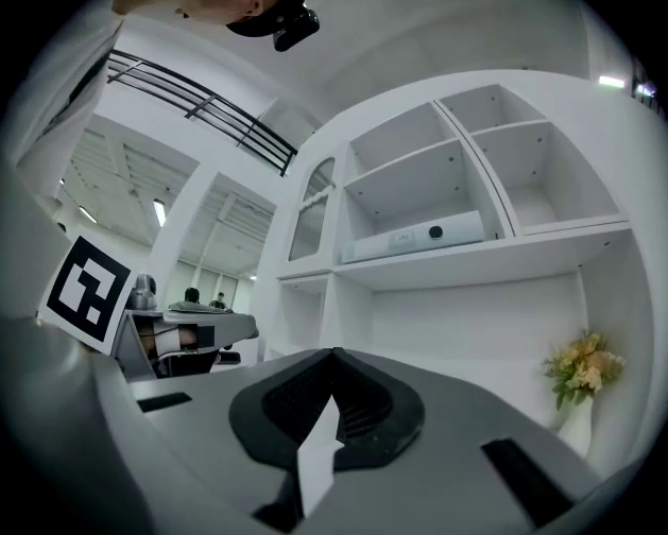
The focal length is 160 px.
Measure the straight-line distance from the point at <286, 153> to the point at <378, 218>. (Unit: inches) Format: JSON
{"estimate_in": 97.1}
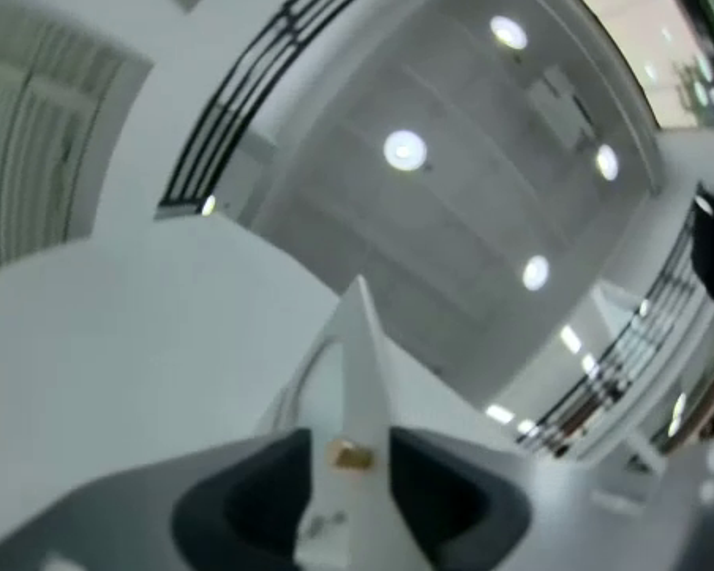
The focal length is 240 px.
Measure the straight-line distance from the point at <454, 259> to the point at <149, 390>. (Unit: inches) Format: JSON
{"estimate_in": 178.3}
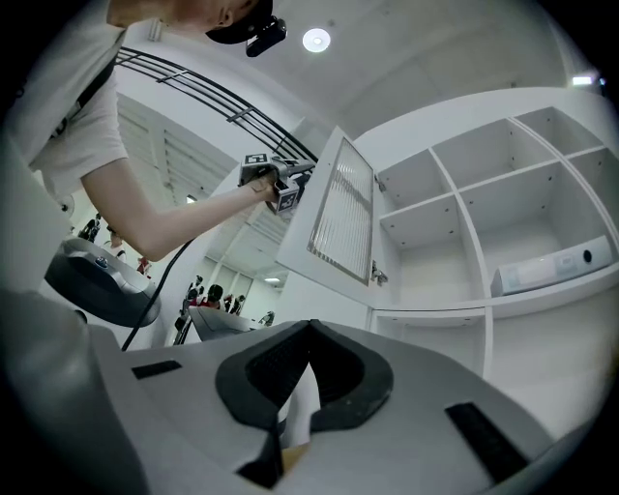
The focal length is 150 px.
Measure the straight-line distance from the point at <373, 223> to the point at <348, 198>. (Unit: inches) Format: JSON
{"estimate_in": 5.2}
